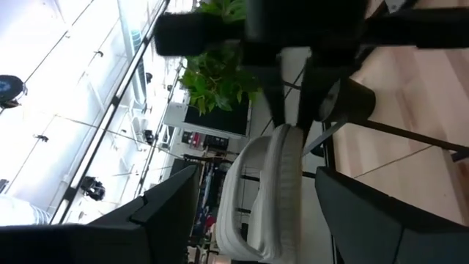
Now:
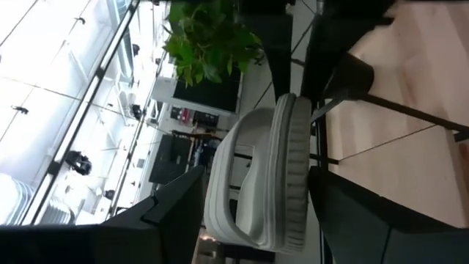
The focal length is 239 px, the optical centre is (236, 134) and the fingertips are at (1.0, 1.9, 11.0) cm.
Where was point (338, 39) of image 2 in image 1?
[323, 81]
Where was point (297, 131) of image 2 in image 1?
[289, 155]
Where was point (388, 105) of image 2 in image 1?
[386, 130]
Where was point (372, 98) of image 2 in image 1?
[371, 123]
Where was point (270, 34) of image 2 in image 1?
[266, 77]
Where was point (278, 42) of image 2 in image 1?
[273, 84]
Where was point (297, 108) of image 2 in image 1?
[290, 137]
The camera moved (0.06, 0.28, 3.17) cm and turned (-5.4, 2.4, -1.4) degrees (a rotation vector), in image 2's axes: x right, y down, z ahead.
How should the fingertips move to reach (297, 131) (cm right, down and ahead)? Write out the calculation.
Match in image 1: (289, 155)
Lens distortion: small, but there's too little parallax to triangulate reliably
Depth ≈ 11.8 cm
Right of the camera = (x - centre x) · depth / focal length = (297 - 236) · 11.8 / 239 = 3.0 cm
Down from the camera = (y - centre y) · depth / focal length = (131 - 134) · 11.8 / 239 = -0.1 cm
Offset = (right, down, depth) - fingertips = (3.0, -0.1, 11.8) - (1.0, 1.9, 11.0) = (2.0, -2.0, 0.8) cm
Is that point where the fingertips would close? maybe
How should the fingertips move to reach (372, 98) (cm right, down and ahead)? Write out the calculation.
Match in image 1: (371, 123)
Lens distortion: small, but there's too little parallax to triangulate reliably
Depth ≈ 26.6 cm
Right of the camera ≈ 15.3 cm
Down from the camera ≈ -4.0 cm
Offset = (right, down, depth) - fingertips = (15.3, -4.0, 26.6) - (1.0, 1.9, 11.0) = (14.3, -5.9, 15.6) cm
Is that point where the fingertips would close? no
